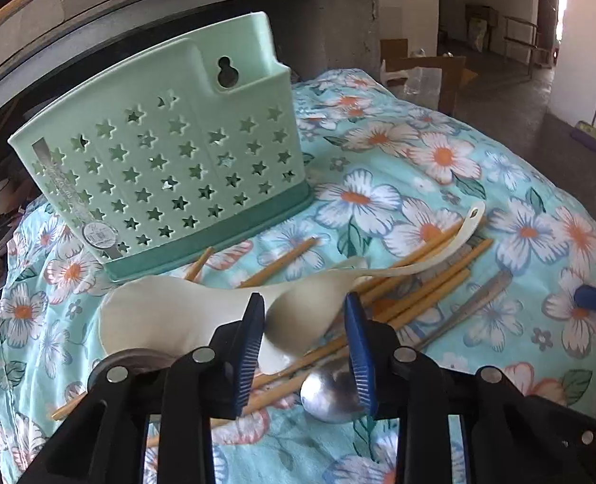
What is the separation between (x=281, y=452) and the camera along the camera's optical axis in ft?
0.387

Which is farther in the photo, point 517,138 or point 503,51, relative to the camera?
point 503,51

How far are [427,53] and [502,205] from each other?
4.547ft

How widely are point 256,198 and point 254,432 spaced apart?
5.76 inches

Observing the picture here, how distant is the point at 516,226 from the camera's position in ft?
0.584

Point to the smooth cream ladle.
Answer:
(208, 312)

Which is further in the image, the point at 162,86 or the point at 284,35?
the point at 284,35

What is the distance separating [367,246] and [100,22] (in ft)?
1.334

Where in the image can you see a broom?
(593, 127)

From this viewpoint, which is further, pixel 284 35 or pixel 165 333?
pixel 284 35

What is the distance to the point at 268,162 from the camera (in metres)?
0.184

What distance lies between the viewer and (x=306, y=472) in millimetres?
110

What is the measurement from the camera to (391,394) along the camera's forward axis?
0.066 m

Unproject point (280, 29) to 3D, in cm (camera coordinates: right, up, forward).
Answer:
(-4.0, 44.5, 49.5)

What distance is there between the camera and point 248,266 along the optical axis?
0.191 m

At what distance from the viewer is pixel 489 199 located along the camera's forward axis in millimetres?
197

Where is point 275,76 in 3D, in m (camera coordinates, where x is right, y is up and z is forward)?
(-0.013, 0.093, 0.145)

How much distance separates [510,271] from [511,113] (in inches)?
81.80

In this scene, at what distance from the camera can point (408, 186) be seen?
0.215m
